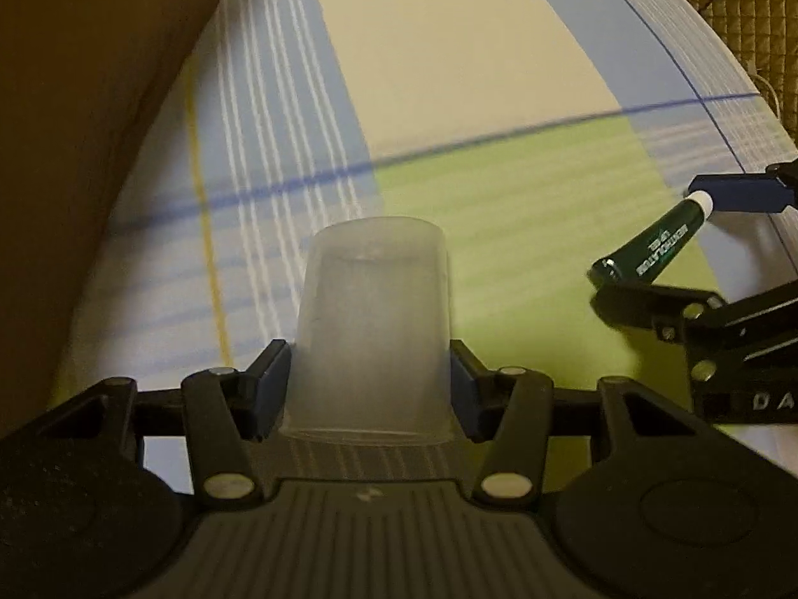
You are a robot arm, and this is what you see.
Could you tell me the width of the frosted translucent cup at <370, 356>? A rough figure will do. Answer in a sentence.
For the frosted translucent cup at <370, 356>, the width is 0.05 metres.
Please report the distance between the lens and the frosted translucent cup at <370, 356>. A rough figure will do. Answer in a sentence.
The distance between the camera and the frosted translucent cup at <370, 356> comes out to 0.13 metres.
